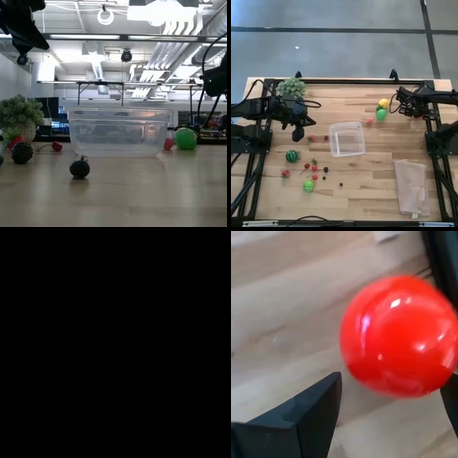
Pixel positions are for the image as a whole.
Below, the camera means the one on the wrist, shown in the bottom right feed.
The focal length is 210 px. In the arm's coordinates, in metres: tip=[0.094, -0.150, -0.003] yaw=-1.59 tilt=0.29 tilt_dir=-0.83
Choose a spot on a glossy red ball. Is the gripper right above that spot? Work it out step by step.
Glossy red ball: at (401, 335)
Spot straight below the gripper: (393, 380)
Offset right in the picture ≈ -0.005 m (measured in the arm's xy plane; from this camera angle, the point appears right of the landing spot)
Offset up in the picture ≈ 0.027 m
Picture right, in the arm's axes = (cos(yaw), sin(yaw)) = (cos(-1.59), sin(-1.59)) = (-0.019, -1.000)
Picture up, in the arm's axes = (-sin(yaw), cos(yaw)) = (1.000, -0.019)
Move = offset right × picture right + offset up × picture up = -0.005 × (-0.019, -1.000) + 0.027 × (1.000, -0.019) = (0.027, 0.004) m
Goal = tip + move = (0.094, -0.150) + (0.027, 0.004) = (0.121, -0.146) m
Length of the move = √(0.027² + 0.004²) = 0.027 m
Lined up (within 0.02 m)? 0.027 ≥ 0.02, so no
